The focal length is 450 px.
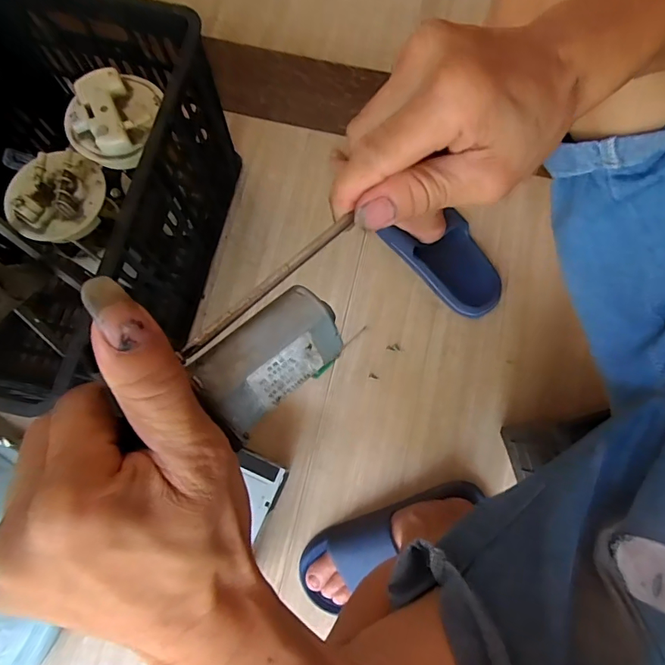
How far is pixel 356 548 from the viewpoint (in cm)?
58.6

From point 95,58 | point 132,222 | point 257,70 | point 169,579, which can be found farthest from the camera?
point 257,70

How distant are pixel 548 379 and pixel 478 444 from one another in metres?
0.161

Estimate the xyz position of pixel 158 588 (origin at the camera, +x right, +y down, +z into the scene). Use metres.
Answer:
(-0.059, 0.087, 0.153)

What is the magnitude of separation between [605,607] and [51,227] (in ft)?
2.060

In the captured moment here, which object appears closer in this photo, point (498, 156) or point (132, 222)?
point (498, 156)

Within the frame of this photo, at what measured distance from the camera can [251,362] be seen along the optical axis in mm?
188

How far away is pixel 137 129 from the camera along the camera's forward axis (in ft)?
1.662

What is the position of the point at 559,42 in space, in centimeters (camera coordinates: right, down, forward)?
(10.3, -13.2, 20.4)

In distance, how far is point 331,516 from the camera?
0.671m

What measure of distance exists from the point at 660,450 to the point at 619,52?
27.7cm

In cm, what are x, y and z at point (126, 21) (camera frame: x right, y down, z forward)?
(-24.7, -37.3, 53.9)

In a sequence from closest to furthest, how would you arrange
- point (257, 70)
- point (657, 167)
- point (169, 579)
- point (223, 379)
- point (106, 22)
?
point (169, 579) → point (223, 379) → point (657, 167) → point (106, 22) → point (257, 70)

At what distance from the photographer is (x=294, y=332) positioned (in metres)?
0.197

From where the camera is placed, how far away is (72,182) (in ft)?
1.688

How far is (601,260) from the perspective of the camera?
423mm

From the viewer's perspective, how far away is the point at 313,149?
2.676 feet

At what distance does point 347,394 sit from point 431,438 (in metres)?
0.149

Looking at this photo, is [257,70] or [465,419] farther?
[257,70]

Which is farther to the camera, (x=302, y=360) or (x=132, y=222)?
(x=132, y=222)

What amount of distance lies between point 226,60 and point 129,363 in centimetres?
79.2

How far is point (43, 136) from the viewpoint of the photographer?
28.41 inches

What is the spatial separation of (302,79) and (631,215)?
24.99 inches
